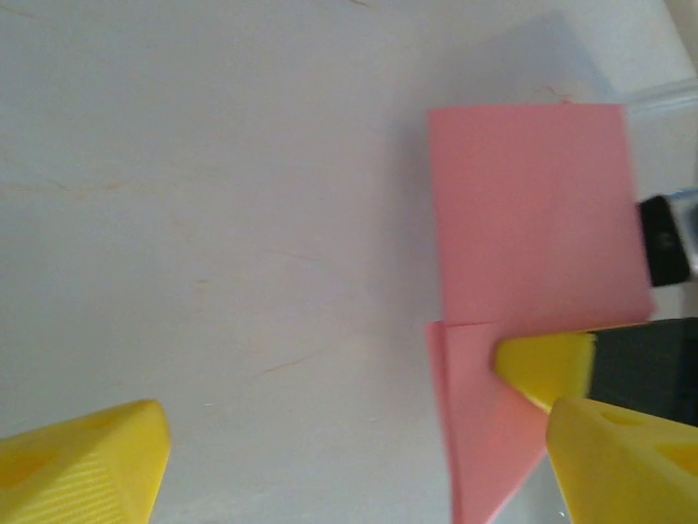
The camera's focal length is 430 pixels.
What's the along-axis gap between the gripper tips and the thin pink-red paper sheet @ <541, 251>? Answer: 4.3 in.
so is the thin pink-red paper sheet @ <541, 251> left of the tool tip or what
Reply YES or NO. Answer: NO.
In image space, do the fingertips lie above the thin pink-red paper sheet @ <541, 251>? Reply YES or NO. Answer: NO.
